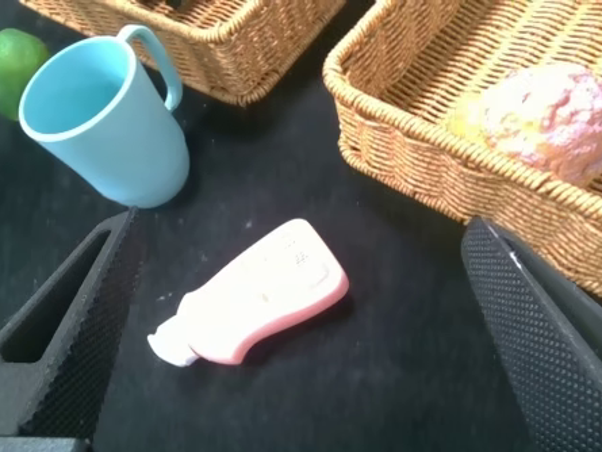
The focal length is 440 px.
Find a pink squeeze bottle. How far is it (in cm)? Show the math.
Location: (283, 282)
Edges: (165, 359), (328, 250)
Size in the image = √((328 - 165)² + (359 - 250)²) = 196 px
Actual size ≈ 11.1 cm
Depth = focal length × actual size / size in the image = 440 × 11.1 / 196 = 24.9 cm
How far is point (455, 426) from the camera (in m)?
0.21
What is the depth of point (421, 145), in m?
0.22
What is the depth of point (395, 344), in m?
0.23
